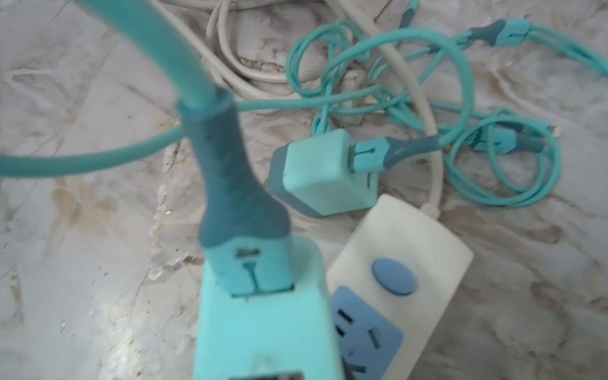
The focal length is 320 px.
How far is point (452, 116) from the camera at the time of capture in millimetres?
224

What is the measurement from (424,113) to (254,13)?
0.170m

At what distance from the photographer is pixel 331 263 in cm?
18.2

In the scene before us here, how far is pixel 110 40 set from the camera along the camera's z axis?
25.9 centimetres

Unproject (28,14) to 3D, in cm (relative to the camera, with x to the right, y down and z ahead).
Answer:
(-25.5, -15.1, 27.5)

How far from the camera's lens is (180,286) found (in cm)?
17.8

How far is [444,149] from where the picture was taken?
21.1 cm

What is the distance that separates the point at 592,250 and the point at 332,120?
0.531ft

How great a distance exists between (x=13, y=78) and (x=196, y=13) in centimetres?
15.9

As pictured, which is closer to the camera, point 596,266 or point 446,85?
point 596,266

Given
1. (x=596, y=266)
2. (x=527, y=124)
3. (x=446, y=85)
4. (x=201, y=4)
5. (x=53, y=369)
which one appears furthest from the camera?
(x=201, y=4)

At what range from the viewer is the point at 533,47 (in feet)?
0.813

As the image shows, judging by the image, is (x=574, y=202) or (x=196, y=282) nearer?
(x=196, y=282)

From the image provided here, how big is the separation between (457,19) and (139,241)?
0.916 feet

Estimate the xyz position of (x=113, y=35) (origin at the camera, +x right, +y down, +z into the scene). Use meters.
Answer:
(-0.165, -0.124, 0.262)

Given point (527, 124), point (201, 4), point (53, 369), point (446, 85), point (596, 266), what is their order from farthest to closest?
point (201, 4)
point (446, 85)
point (527, 124)
point (596, 266)
point (53, 369)

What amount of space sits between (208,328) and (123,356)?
0.148 metres

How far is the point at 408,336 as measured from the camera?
143mm

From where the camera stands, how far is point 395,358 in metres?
0.139

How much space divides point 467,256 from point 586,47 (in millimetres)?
190

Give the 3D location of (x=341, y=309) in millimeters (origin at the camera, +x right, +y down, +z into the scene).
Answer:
(16, 51, 147)

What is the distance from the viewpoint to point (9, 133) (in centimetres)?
22.1
